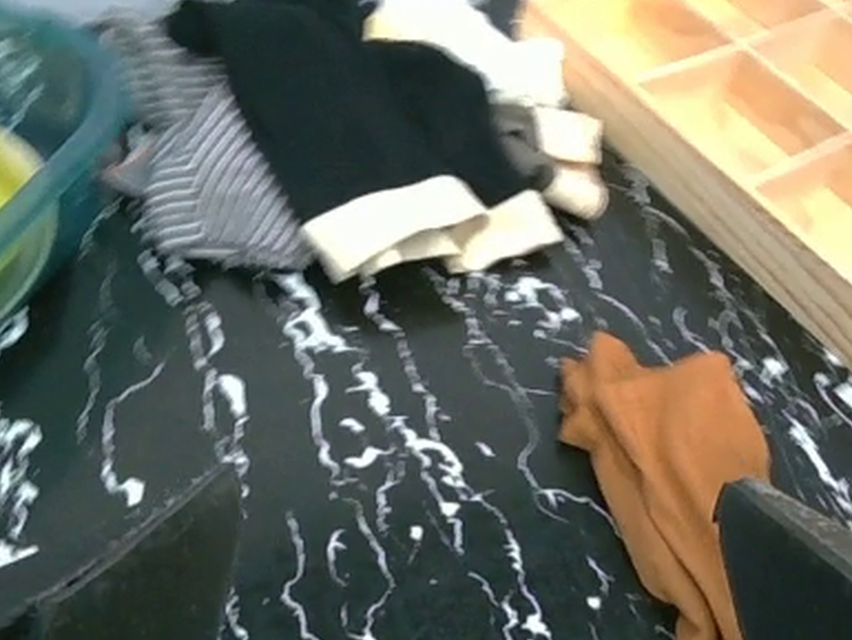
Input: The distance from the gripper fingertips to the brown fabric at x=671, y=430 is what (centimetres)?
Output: roughly 31.2 centimeters
